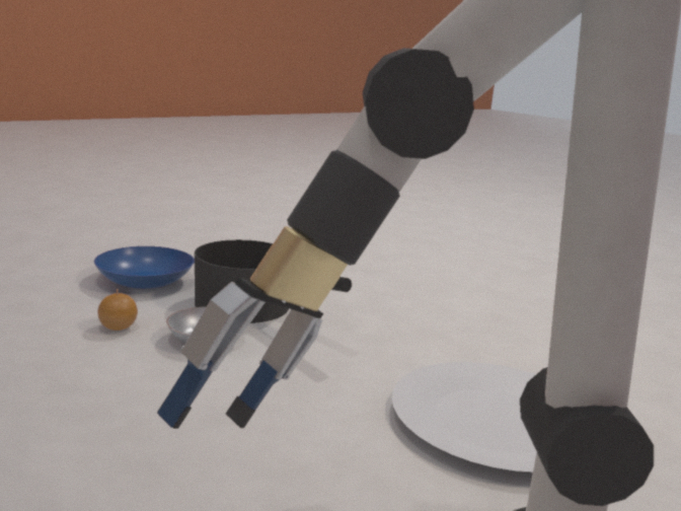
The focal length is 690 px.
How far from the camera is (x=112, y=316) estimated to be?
1037mm

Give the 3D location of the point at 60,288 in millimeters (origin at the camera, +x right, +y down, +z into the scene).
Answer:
(-499, 59, 1217)

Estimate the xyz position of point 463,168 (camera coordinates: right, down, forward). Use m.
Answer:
(0.495, -0.349, 2.799)

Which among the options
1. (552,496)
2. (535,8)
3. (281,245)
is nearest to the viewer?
(535,8)

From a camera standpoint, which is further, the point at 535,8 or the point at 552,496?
the point at 552,496

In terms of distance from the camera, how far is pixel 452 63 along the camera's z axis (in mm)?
527

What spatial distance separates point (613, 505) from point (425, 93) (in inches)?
19.66

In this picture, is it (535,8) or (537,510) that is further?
(537,510)

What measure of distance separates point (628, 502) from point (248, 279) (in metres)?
0.622

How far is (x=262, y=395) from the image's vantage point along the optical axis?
2.080 feet

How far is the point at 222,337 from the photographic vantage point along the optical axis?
1.720 ft

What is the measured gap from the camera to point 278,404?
892 millimetres

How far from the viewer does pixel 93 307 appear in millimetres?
1146

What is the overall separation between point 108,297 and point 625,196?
0.792m

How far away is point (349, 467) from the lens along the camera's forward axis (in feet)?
2.529

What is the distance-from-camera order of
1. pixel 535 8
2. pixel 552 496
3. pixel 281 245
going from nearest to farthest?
pixel 535 8
pixel 281 245
pixel 552 496

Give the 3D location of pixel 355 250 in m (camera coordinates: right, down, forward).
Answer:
(0.012, -0.004, 0.565)

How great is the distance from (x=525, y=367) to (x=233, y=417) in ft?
1.861

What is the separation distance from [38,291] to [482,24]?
0.961m

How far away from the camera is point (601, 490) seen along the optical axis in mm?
559

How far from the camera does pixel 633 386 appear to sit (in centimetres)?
102.4

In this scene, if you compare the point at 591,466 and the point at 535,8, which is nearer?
the point at 535,8

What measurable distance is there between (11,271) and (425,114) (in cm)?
101.8
